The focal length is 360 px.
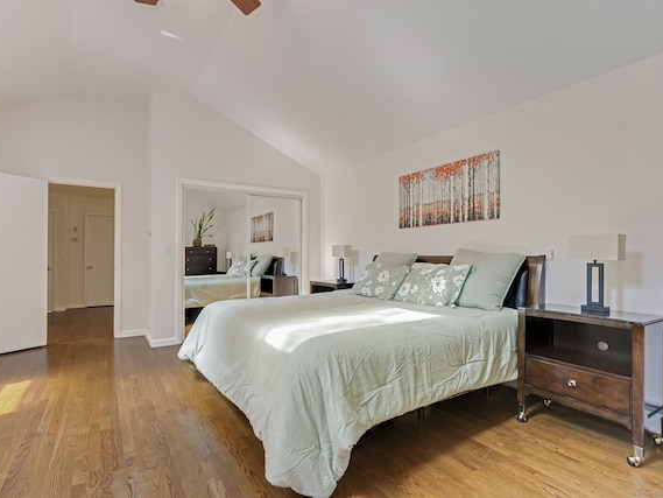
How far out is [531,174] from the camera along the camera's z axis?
9.64 feet

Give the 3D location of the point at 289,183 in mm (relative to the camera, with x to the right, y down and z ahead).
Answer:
(-608, -937, 5154)

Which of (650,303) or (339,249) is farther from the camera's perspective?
(339,249)

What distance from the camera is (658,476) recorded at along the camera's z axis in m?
1.84

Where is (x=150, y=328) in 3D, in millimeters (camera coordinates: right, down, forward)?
(-2132, 933, 4174)

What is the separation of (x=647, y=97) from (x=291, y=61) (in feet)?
8.72

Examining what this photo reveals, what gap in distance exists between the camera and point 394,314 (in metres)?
2.56

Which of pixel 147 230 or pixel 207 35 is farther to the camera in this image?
pixel 147 230

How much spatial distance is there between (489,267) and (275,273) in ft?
9.60

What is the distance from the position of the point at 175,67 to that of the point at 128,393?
3.29 meters

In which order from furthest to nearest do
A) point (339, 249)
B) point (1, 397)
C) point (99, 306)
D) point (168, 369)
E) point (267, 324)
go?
point (99, 306) → point (339, 249) → point (168, 369) → point (1, 397) → point (267, 324)

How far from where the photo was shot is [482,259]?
299cm

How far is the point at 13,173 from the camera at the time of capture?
13.2 ft

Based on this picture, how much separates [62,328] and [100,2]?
14.1 ft

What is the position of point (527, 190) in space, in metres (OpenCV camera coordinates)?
(1.58, -0.47, 2.97)

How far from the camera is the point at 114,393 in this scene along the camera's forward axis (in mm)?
2720

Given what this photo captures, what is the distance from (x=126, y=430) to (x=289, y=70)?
10.5ft

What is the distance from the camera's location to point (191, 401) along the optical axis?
8.52 feet

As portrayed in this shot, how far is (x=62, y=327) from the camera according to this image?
16.7 ft

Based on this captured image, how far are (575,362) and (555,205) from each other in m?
1.16

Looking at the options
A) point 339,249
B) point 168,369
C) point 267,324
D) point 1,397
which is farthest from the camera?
point 339,249

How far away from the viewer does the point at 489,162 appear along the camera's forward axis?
10.6 feet

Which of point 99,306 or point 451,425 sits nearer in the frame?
point 451,425
